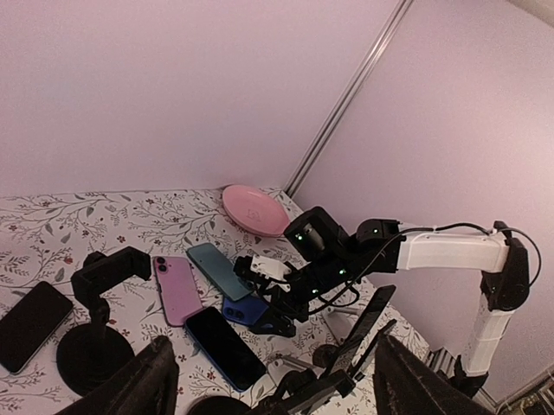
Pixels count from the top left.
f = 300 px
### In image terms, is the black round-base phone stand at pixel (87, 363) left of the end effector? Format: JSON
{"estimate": true}

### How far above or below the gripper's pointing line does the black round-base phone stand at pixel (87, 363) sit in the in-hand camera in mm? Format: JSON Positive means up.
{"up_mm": -221}

